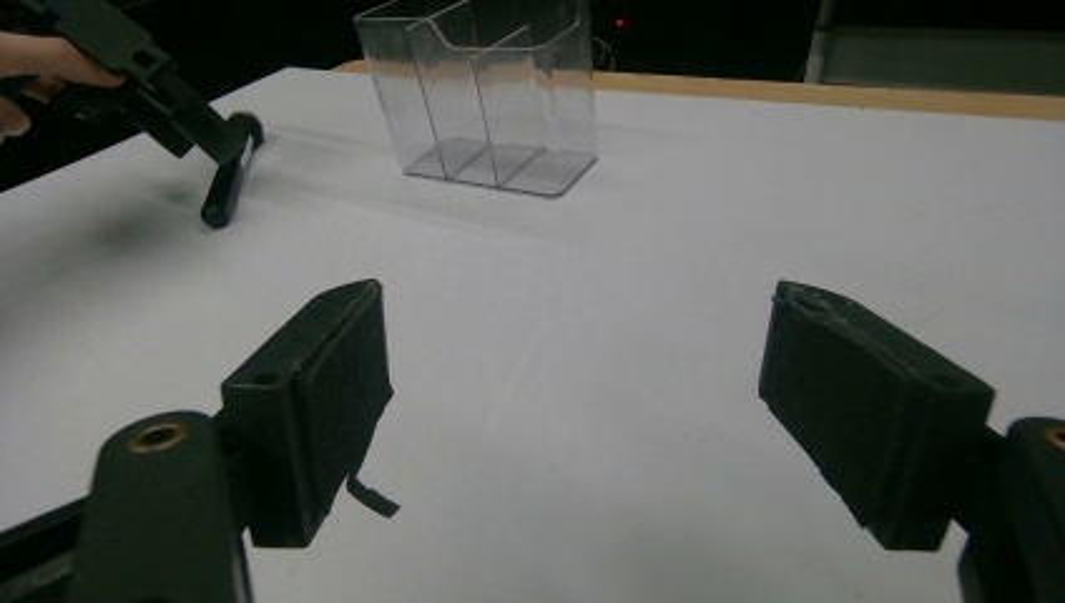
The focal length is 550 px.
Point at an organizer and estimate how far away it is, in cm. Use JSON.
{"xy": [478, 64], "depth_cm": 28.7}
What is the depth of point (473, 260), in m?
0.289
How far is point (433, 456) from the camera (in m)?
0.198
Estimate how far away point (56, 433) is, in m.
0.232
